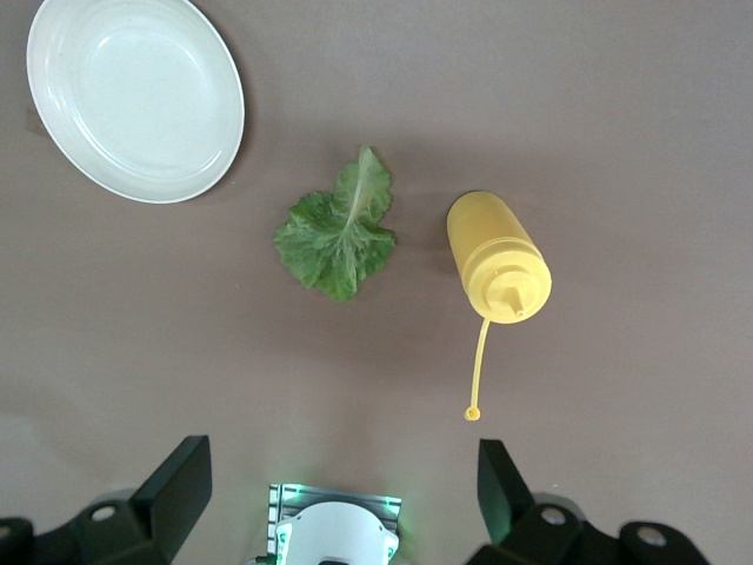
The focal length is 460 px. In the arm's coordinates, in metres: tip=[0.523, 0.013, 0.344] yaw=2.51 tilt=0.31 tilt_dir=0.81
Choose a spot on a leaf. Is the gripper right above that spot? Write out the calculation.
Leaf: pixel (331, 241)
Where the gripper would land: (378, 209)
Offset right in the image ≈ -0.050 m
Offset up in the image ≈ -0.034 m
Image right, in the arm's axes = (cos(yaw), sin(yaw)) = (cos(2.51), sin(2.51)) = (-0.807, 0.590)
Image up, in the arm's axes = (-sin(yaw), cos(yaw)) = (-0.590, -0.807)
Move = offset right · image right + offset up · image up = -0.050 · (-0.807, 0.590) + (-0.034) · (-0.590, -0.807) = (0.060, -0.002) m
Target = tip + move = (0.523, 0.013) + (0.060, -0.002) = (0.583, 0.011) m
Distance to move = √(0.060² + (-0.002)²) = 0.060 m
Lined up (within 0.02 m)? 0.060 ≥ 0.02, so no
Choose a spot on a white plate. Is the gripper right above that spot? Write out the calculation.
White plate: pixel (134, 81)
Where the gripper would land: (378, 209)
Offset right in the image ≈ -0.233 m
Offset up in the image ≈ 0.123 m
Image right, in the arm's axes = (cos(yaw), sin(yaw)) = (cos(2.51), sin(2.51)) = (-0.807, 0.590)
Image up, in the arm's axes = (-sin(yaw), cos(yaw)) = (-0.590, -0.807)
Move = offset right · image right + offset up · image up = -0.233 · (-0.807, 0.590) + 0.123 · (-0.590, -0.807) = (0.115, -0.237) m
Target = tip + move = (0.523, 0.013) + (0.115, -0.237) = (0.638, -0.224) m
Distance to move = √(0.115² + (-0.237)²) = 0.263 m
Lined up (within 0.02 m)? 0.263 ≥ 0.02, so no
